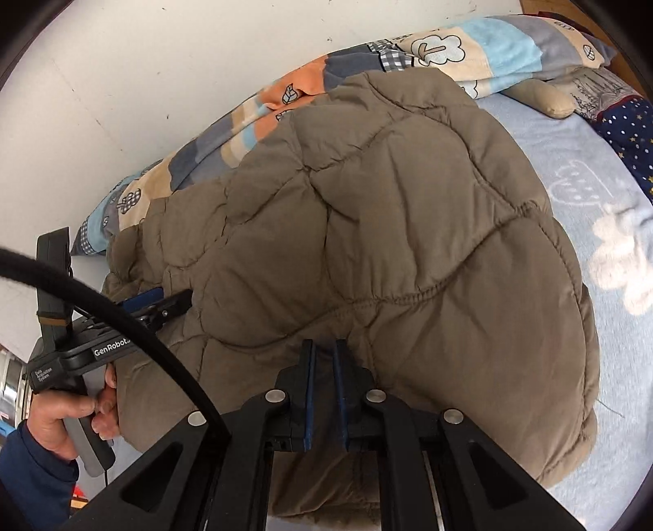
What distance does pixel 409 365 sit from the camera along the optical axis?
0.111m

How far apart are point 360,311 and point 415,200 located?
0.063m

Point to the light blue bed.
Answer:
(579, 172)

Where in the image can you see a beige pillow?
(543, 97)

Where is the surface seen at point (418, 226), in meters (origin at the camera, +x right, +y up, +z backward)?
(0.047, 0.028, -0.116)

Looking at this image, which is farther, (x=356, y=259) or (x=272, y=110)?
(x=272, y=110)

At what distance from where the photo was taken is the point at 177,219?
0.714 feet

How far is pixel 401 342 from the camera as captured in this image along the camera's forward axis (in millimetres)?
114

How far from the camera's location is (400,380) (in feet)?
0.370

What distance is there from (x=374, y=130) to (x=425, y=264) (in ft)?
0.287

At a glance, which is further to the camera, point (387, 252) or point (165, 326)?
point (165, 326)

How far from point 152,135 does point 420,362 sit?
130.0 cm

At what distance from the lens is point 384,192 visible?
4.74 inches

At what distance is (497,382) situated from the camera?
0.089 metres

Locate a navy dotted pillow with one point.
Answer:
(629, 135)

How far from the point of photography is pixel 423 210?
0.376 feet

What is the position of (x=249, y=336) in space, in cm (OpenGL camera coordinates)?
(-4.2, -3.1, -13.7)

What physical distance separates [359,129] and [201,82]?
0.980 meters

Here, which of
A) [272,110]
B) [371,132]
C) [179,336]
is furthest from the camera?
[272,110]
